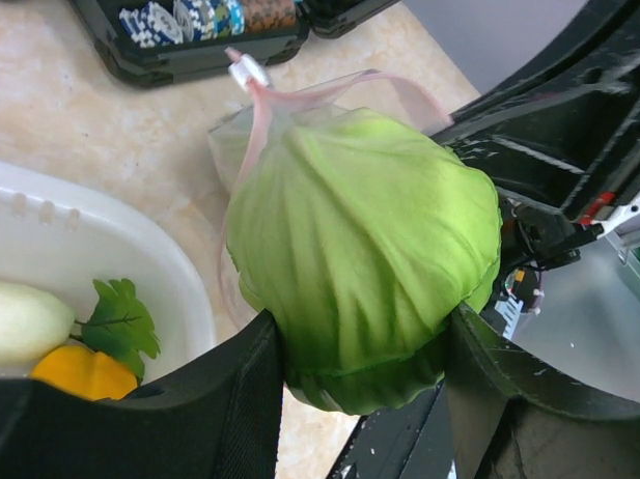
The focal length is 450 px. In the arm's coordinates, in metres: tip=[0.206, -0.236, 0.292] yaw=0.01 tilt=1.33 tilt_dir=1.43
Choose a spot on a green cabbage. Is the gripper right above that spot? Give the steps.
Green cabbage: pixel (363, 213)
Going straight down, the gripper lands at: (369, 307)
Error right in the picture ≈ -0.023 m
Error up in the picture ≈ 0.013 m
Picture right, in the arm's axes = (cos(yaw), sin(yaw)) = (cos(0.01), sin(0.01)) = (1.000, 0.010)
Picture up, in the arm's axes = (-sin(yaw), cos(yaw)) = (-0.010, 1.000)
Move = error right × picture right + error up × picture up = -0.023 × (1.000, 0.010) + 0.013 × (-0.010, 1.000) = (-0.023, 0.013) m
Target = tip + move = (0.206, -0.236) + (-0.023, 0.013) = (0.183, -0.223) m
Distance to move = √((-0.023)² + 0.013²) = 0.026 m
Lined up (within 0.02 m)? 0.026 ≥ 0.02, so no
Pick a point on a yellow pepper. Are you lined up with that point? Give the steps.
Yellow pepper: pixel (79, 370)
Going straight down, the gripper lands at: (369, 307)
Error right in the picture ≈ -0.082 m
Error up in the picture ≈ 0.000 m
Picture right, in the arm's axes = (cos(yaw), sin(yaw)) = (cos(0.01), sin(0.01)) = (1.000, 0.010)
Picture up, in the arm's axes = (-sin(yaw), cos(yaw)) = (-0.010, 1.000)
Move = error right × picture right + error up × picture up = -0.082 × (1.000, 0.010) + 0.000 × (-0.010, 1.000) = (-0.082, -0.001) m
Target = tip + move = (0.206, -0.236) + (-0.082, -0.001) = (0.124, -0.237) m
Distance to move = √((-0.082)² + (-0.001)²) = 0.082 m
Lined up (within 0.02 m)? 0.082 ≥ 0.02, so no
